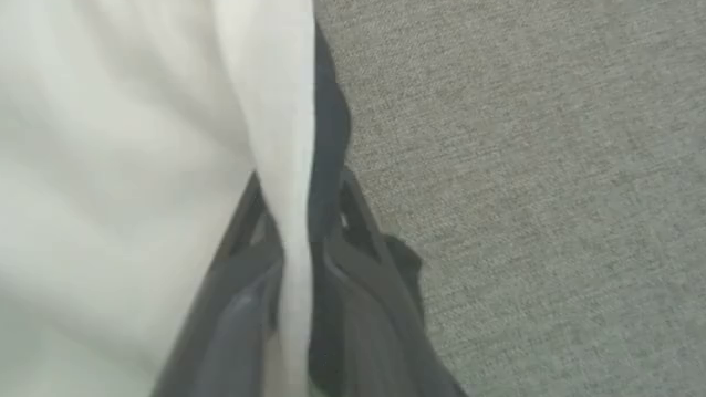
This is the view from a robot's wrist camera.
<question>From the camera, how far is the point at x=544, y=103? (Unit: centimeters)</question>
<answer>15.8</answer>
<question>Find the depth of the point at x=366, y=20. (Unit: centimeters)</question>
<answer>16.0</answer>
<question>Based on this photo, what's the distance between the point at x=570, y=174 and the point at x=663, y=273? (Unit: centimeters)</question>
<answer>3.3</answer>
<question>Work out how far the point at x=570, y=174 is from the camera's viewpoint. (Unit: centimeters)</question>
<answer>15.5</answer>
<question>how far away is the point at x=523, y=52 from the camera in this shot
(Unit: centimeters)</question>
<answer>16.1</answer>
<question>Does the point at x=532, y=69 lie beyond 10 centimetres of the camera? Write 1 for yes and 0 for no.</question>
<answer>1</answer>
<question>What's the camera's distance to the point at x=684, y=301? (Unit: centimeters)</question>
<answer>15.0</answer>
